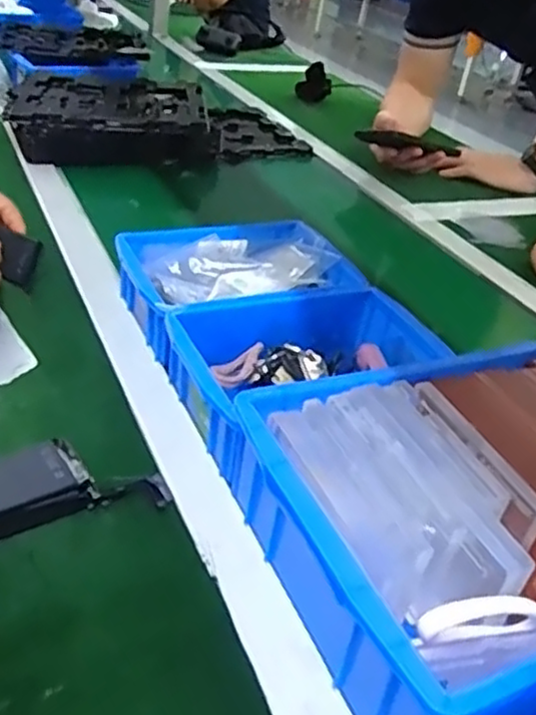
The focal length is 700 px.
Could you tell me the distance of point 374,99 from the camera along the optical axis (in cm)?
135.2

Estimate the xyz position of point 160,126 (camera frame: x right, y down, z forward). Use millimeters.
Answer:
(-149, -322, 933)

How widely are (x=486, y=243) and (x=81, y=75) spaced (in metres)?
0.695

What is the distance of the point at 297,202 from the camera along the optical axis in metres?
1.071

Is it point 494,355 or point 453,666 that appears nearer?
point 453,666

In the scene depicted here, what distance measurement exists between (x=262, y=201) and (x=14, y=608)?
2.577 ft

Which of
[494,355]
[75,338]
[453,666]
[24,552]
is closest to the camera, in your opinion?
[453,666]

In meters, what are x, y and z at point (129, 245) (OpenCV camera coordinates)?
(-0.130, -0.106, 0.639)

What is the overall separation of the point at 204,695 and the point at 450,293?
0.944m

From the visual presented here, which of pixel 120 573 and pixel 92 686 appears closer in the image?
pixel 92 686

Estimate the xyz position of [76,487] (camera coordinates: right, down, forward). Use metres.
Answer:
(-0.118, 0.079, 0.432)

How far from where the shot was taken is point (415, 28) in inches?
50.20

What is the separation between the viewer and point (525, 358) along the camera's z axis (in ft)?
1.711

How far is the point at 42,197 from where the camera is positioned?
2.908 ft

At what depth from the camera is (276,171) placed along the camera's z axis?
1068 millimetres

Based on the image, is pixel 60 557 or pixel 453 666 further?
pixel 60 557

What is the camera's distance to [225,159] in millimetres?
1047

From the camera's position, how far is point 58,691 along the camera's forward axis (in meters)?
0.352

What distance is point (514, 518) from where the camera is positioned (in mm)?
395

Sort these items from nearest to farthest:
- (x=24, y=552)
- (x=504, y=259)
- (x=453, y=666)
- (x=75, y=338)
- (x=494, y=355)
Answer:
(x=453, y=666) < (x=24, y=552) < (x=494, y=355) < (x=75, y=338) < (x=504, y=259)

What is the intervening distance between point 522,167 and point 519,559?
861mm

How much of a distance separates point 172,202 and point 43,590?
2.318 feet

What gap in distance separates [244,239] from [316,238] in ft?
0.231
